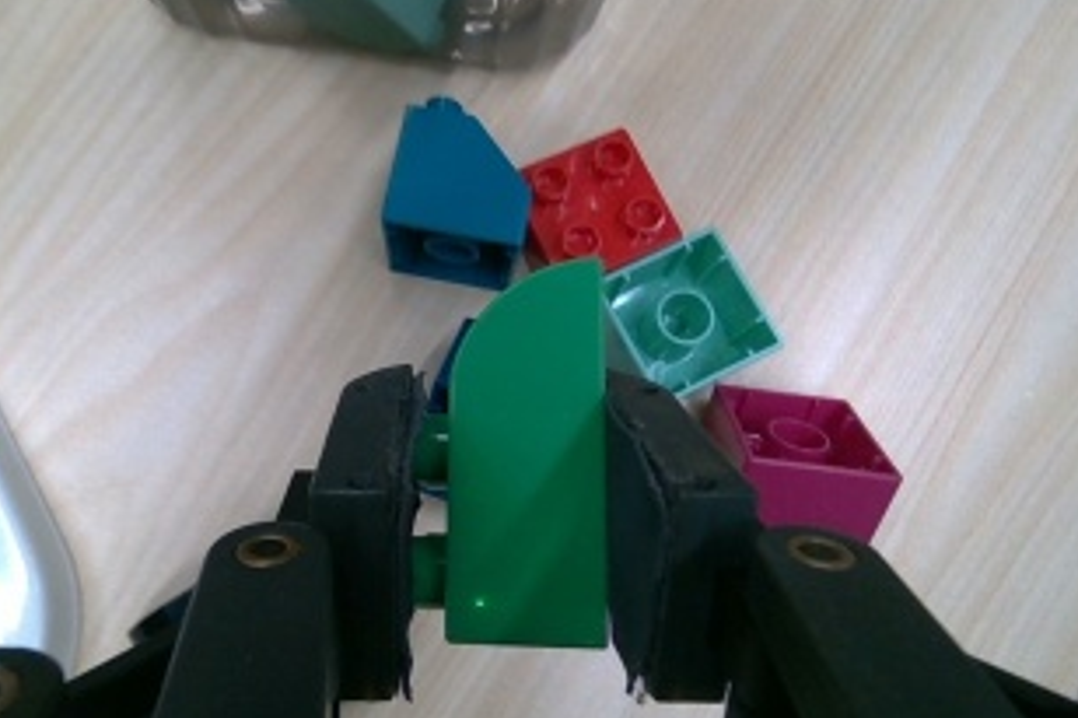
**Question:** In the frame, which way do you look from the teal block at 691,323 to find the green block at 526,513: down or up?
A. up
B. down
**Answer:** B. down

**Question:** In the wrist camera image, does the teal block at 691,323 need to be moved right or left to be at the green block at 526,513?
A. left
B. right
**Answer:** A. left

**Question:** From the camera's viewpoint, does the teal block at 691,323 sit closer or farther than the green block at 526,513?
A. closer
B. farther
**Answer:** B. farther

